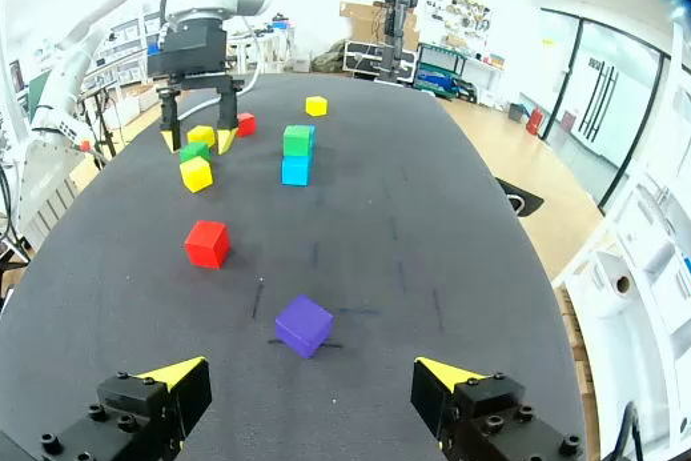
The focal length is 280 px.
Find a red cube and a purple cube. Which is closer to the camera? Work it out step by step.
Red cube: pixel (208, 243), depth ≈ 23.0 cm
Purple cube: pixel (305, 323), depth ≈ 18.9 cm
Compare the depths: 18.9 < 23.0
Answer: purple cube
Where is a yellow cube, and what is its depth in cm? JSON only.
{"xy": [196, 172], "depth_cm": 30.5}
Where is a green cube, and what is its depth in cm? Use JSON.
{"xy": [296, 136], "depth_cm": 30.2}
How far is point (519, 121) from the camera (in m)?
3.149
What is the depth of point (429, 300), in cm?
24.0
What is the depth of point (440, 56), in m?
2.879
